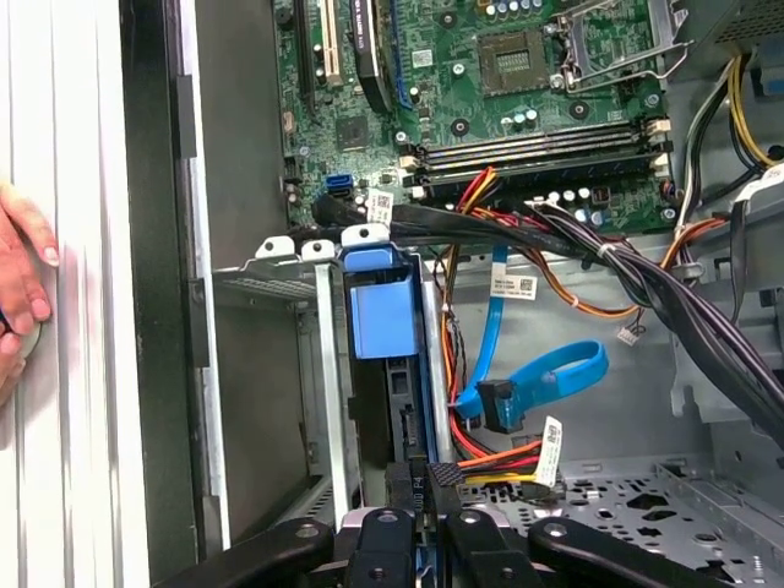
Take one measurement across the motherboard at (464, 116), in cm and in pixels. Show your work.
Real size ≈ 24.2 cm
Edges: (282, 116), (665, 116)
Apparent size = 665 − 282 = 383 px
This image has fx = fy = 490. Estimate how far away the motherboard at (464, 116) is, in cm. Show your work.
Depth = focal length × real size ÷ apparent size = 490 × 24.2 ÷ 383 = 31.0 cm
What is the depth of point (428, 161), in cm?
30.9
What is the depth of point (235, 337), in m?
0.23
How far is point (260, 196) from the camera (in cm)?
27.0
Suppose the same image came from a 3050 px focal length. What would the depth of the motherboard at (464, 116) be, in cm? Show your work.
Depth = focal length × real size ÷ apparent size = 3050 × 24.2 ÷ 383 = 192.7 cm
